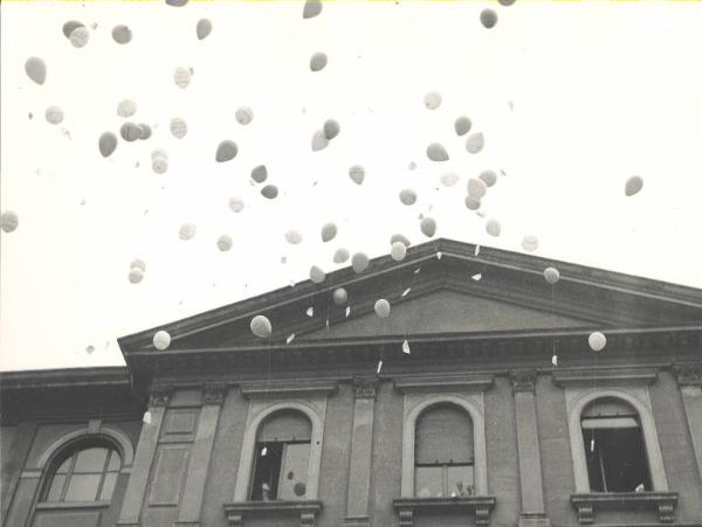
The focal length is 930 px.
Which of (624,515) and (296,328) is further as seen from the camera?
(296,328)

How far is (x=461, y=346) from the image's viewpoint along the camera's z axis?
17.9 m

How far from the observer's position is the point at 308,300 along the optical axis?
62.7 ft

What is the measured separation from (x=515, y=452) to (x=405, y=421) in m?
2.11

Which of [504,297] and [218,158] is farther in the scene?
[504,297]

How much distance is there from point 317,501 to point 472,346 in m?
4.24

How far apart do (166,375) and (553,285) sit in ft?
26.2

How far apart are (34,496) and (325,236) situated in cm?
837

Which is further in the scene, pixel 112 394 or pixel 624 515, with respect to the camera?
pixel 112 394

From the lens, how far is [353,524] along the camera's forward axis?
15.9 metres

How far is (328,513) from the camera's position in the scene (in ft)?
53.2

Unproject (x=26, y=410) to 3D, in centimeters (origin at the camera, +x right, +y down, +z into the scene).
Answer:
(-684, 311, 1950)

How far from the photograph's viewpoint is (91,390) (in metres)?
19.3

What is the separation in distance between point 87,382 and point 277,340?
13.6 ft

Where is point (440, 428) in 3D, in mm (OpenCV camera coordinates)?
(1665, 3069, 17219)

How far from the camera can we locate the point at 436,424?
17.3m

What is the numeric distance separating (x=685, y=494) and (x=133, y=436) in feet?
34.5

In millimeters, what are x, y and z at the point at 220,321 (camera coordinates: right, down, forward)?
(-2638, 1183, 18719)

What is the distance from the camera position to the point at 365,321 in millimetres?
19047

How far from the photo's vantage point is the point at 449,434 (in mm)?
17094

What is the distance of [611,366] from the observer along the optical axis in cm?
1731
